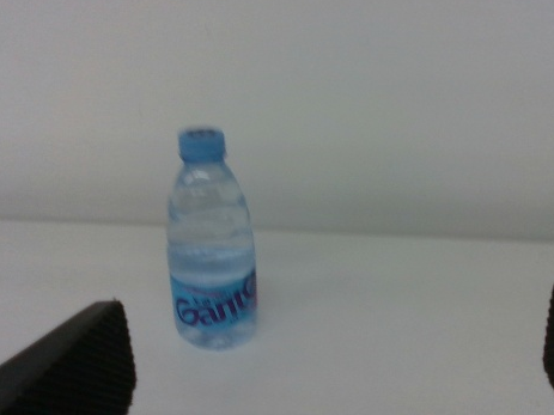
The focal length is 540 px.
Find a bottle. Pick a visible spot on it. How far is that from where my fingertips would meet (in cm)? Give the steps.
Where the fingertips would meet: at (345, 348), depth ~ 11.9 cm
Bottle: at (211, 240), depth ~ 39.0 cm
Ahead = object depth - fingertip depth = 39.0 - 11.9 = 27.1 cm
Right of the fingertips ~ -8.0 cm
Down from the fingertips ~ -0.4 cm
Straight-line distance = sqrt(ahead**2 + right**2 + down**2) = sqrt(27.1**2 + (-8.0)**2 + (-0.4)**2) = 28.3 cm
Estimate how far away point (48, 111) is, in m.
0.618
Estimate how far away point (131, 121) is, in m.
0.623
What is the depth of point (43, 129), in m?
0.627
